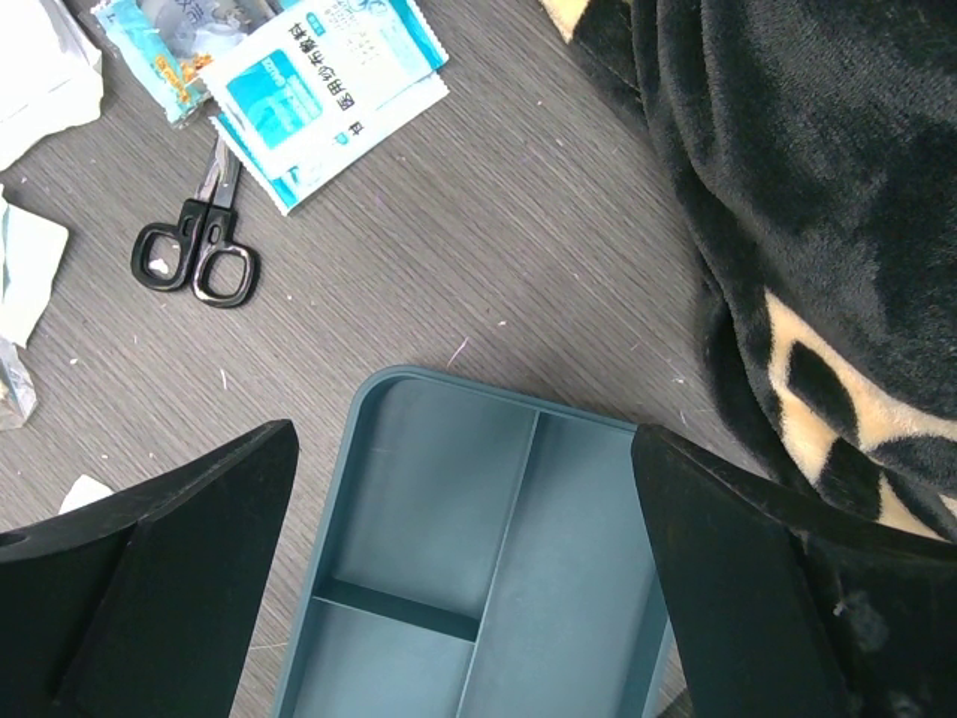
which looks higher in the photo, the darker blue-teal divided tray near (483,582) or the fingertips the fingertips
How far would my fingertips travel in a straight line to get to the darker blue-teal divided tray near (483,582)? approximately 150 millimeters
